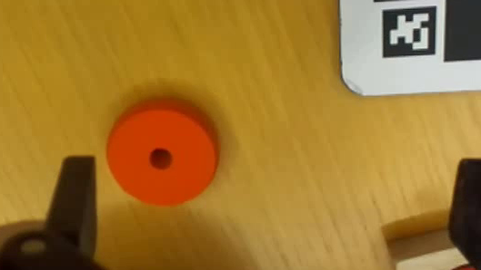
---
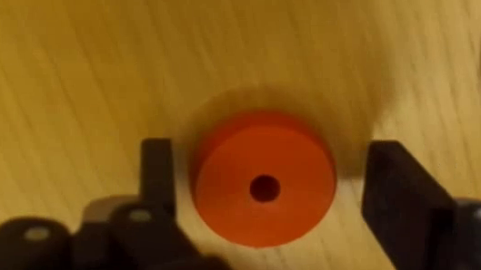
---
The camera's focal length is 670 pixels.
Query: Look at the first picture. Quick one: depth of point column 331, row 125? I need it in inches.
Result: 9 in
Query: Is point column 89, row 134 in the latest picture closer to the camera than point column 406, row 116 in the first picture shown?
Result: Yes
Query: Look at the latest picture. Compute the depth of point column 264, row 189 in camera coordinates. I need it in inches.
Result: 7 in
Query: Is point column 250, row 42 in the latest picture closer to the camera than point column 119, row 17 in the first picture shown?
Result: Yes
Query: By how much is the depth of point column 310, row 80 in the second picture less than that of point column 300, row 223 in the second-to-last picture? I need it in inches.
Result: 3 in
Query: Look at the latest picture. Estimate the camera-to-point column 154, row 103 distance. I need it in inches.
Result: 7 in
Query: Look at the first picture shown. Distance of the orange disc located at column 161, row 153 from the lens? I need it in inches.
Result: 9 in
